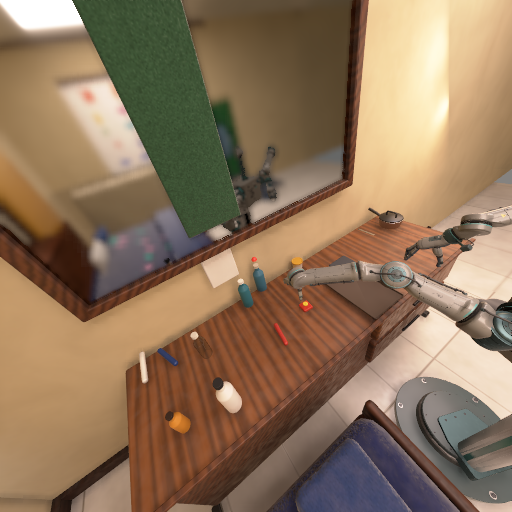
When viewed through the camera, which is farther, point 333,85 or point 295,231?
point 295,231

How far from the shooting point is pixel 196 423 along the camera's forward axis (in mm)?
793

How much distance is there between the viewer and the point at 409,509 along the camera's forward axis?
622 millimetres

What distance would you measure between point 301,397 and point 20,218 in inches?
51.50

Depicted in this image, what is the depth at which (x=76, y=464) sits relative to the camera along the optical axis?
119.7 cm

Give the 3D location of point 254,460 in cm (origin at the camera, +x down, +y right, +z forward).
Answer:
(109.4, -0.8, 107.6)

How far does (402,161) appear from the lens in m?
1.56

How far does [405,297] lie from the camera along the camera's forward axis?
1012mm

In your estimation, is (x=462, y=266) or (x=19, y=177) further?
(x=462, y=266)

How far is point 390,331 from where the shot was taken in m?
1.23

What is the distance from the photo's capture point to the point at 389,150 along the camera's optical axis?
1.41 m

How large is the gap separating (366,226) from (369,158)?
486 millimetres

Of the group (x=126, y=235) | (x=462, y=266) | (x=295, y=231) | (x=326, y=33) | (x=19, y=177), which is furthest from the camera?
(x=462, y=266)

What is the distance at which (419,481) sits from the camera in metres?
0.69

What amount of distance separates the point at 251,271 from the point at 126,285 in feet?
2.13

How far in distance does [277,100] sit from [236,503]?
2052 millimetres

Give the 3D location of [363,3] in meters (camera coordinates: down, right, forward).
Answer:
(-1.013, 0.431, 0.806)

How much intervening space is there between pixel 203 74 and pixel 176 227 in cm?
53.7

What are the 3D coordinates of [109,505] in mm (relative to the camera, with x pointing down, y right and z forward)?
(1512, -888, 1218)

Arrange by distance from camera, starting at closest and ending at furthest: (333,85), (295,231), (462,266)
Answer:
(333,85)
(295,231)
(462,266)

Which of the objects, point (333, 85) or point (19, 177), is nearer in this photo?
point (19, 177)

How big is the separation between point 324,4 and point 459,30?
1200 millimetres

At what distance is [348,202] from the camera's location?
1433 millimetres
